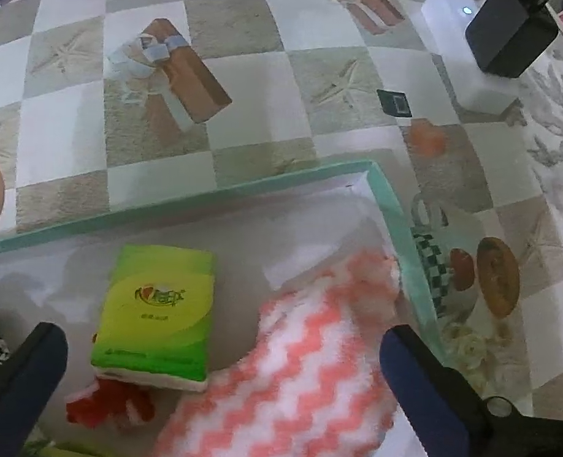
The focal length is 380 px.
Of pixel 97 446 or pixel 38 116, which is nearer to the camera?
pixel 97 446

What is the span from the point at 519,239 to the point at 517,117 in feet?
0.365

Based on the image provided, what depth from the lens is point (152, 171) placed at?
20.2 centimetres

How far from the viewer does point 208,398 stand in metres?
0.143

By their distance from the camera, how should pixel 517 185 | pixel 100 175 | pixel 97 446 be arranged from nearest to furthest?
pixel 97 446
pixel 100 175
pixel 517 185

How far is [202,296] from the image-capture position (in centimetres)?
15.7

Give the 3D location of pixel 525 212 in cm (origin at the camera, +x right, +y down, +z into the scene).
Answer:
(18.4, -1.0, 23.9)

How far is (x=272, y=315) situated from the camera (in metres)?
0.164

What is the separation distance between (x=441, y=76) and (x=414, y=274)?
6.72 inches

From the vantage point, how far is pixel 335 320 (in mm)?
141

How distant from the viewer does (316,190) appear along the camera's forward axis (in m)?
0.204

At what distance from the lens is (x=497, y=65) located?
0.223 m

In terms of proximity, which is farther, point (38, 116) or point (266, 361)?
point (38, 116)

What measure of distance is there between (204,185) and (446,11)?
0.244m

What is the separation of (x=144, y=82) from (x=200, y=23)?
64 millimetres

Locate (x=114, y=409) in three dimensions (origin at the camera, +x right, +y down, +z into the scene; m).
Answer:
(-0.071, 0.082, 0.142)

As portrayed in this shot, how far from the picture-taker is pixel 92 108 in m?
0.206
